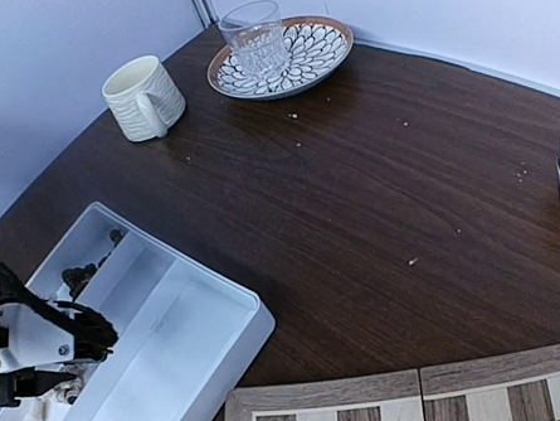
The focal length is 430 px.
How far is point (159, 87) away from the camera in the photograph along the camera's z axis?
0.546m

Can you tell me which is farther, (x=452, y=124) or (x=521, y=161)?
(x=452, y=124)

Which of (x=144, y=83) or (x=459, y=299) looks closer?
(x=459, y=299)

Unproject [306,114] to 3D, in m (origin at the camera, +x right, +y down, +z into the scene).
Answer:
(0.031, -0.118, 0.515)

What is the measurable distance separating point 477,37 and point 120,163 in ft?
1.662

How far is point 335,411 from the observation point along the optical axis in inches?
10.53

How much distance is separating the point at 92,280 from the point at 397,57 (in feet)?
1.537

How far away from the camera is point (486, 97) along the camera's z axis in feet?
1.477

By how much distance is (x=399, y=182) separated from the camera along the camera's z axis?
0.408 meters

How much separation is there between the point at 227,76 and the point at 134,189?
0.208 m

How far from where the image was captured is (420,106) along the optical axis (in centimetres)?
46.9

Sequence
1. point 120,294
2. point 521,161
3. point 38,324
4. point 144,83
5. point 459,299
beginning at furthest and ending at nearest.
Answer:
point 144,83 > point 120,294 > point 521,161 > point 459,299 > point 38,324

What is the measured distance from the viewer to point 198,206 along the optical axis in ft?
1.541

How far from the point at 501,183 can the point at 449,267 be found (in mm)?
108

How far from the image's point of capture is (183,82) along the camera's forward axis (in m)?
0.663

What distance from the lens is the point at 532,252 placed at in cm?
31.8

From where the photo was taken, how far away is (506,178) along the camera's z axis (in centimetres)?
37.2

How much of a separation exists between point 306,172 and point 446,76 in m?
0.225

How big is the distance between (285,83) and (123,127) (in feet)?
0.766

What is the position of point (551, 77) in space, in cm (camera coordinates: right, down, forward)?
(33.0, -17.1, 43.6)

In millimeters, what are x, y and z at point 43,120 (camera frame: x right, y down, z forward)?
(-418, -161, 666)

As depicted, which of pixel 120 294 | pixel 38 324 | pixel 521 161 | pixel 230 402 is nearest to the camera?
pixel 38 324

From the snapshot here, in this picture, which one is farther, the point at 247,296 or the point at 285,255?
the point at 285,255
